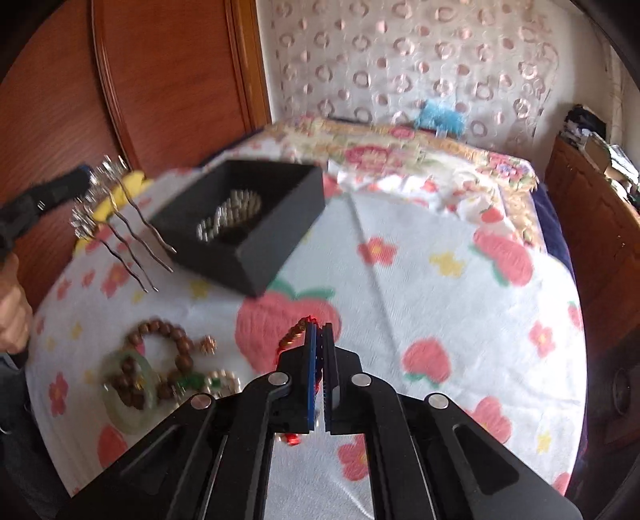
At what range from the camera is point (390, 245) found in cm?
22.0

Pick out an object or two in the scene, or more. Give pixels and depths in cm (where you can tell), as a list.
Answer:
- strawberry-print sheet (440, 304): 17.5 cm
- red string bracelet (296, 336)
- wooden wardrobe (160, 80)
- pearl bracelet (232, 216)
- green jade bangle (128, 396)
- brown bead bracelet (168, 356)

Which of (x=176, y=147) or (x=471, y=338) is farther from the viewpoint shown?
(x=176, y=147)

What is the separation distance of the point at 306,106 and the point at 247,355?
2251 mm

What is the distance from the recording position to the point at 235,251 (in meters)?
0.148

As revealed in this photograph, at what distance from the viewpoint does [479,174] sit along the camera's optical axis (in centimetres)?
84.2

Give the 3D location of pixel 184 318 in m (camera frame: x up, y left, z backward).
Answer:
(-0.041, 0.115, -0.186)

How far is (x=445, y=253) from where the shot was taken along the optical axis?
209 millimetres

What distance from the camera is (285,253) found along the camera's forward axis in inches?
8.15

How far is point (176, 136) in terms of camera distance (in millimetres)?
808

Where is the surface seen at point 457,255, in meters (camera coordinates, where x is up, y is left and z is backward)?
(0.014, -0.130, -0.206)

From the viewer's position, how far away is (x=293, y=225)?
0.204 meters

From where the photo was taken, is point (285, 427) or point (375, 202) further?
point (375, 202)

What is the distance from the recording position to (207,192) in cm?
25.1

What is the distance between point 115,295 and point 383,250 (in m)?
0.294

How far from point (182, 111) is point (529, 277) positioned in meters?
1.211

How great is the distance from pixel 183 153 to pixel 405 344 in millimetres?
1131

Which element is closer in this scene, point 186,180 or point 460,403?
point 460,403
